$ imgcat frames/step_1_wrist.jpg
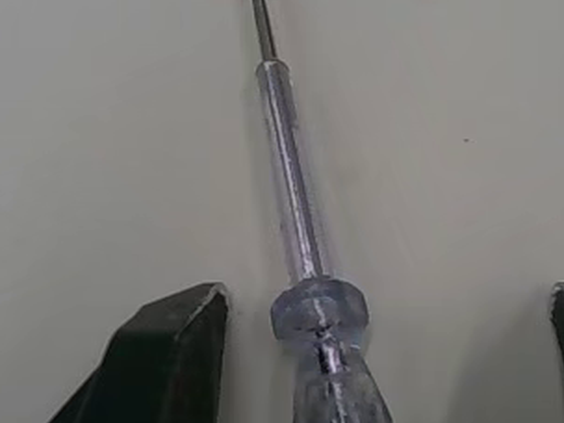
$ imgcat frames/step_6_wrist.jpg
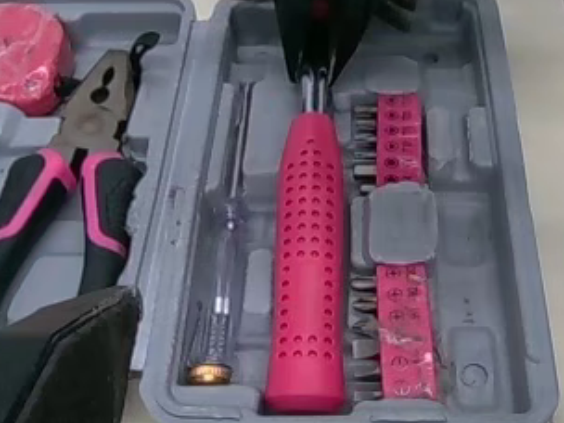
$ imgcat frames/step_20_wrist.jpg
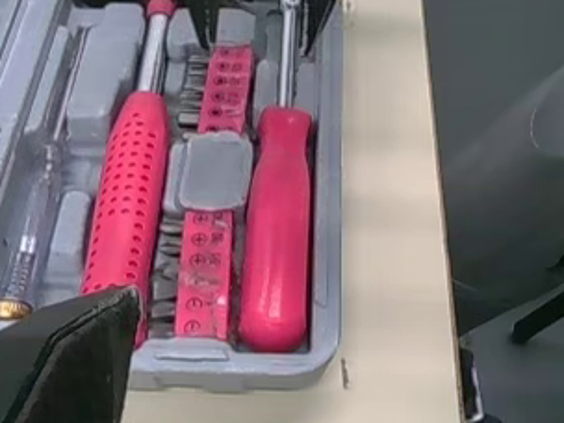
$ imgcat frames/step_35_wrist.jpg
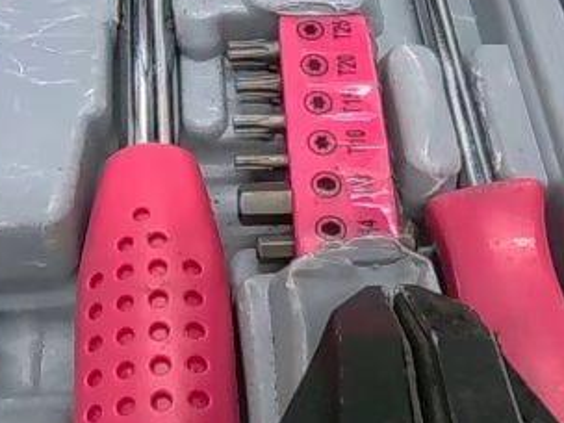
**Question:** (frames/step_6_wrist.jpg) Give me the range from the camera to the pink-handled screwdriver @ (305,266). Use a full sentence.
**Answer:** The distance between the camera and the pink-handled screwdriver @ (305,266) comes out to 23.4 cm.

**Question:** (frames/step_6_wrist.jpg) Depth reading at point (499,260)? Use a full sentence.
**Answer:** The range from the camera to point (499,260) is 23.8 cm.

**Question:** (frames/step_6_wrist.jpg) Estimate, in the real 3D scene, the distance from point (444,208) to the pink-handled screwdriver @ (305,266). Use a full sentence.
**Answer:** In the real scene, point (444,208) and the pink-handled screwdriver @ (305,266) are separated by 5.7 cm, point to point.

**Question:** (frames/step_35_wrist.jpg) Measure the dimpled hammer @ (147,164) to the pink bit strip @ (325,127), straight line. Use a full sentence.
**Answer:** The actual distance between the dimpled hammer @ (147,164) and the pink bit strip @ (325,127) is close to 2.7 cm.

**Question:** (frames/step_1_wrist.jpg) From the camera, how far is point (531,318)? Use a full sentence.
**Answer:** The distance between the camera and point (531,318) comes out to 9.9 cm.

